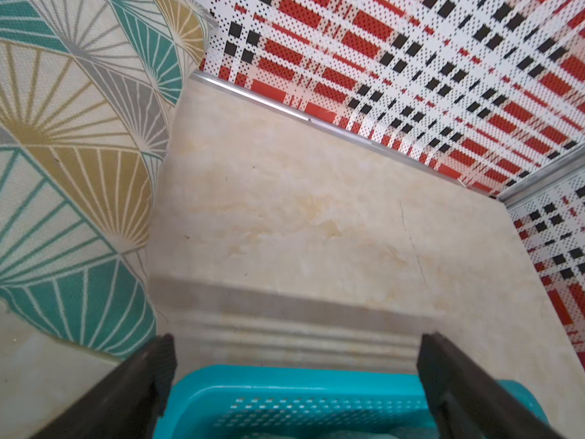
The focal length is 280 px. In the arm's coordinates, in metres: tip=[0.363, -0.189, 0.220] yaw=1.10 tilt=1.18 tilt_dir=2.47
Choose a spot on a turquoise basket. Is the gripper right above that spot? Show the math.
Turquoise basket: at (227, 400)
Where the gripper would land: (221, 382)
Gap right in the image: about 0.010 m
Gap up in the image: about -0.006 m
Image right, in the arm's axes = (cos(yaw), sin(yaw)) = (cos(1.10), sin(1.10)) = (0.454, 0.891)
Image up, in the arm's axes = (-sin(yaw), cos(yaw)) = (-0.891, 0.454)
Move = gap right * image right + gap up * image up = 0.010 * (0.454, 0.891) + (-0.006) * (-0.891, 0.454) = (0.010, 0.006) m
New position = tip + move = (0.363, -0.189) + (0.010, 0.006) = (0.373, -0.183) m
Length of the move = sqrt(0.010^2 + 0.006^2) = 0.012 m
Lined up (within 0.02 m)? 0.012 < 0.02, so yes
